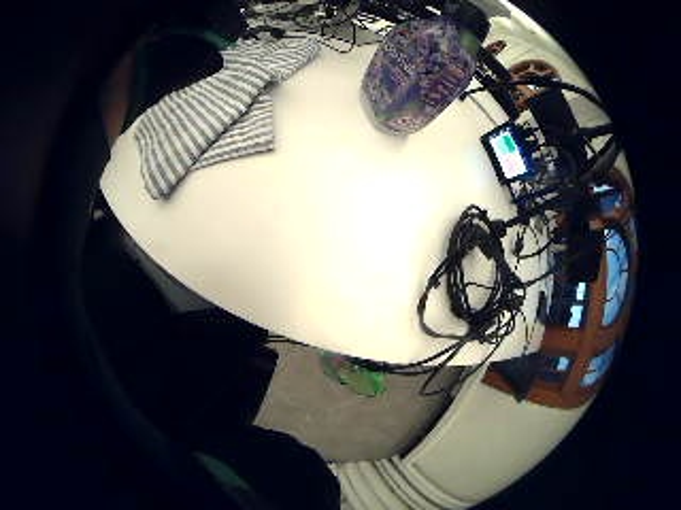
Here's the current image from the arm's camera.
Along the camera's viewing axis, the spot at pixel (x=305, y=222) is 14 cm out.
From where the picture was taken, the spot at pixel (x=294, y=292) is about 14 cm away.
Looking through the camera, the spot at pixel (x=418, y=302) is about 17 cm away.
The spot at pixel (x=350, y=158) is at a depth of 16 cm.
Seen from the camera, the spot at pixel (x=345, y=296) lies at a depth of 15 cm.
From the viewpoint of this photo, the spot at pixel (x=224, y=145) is 12 cm away.
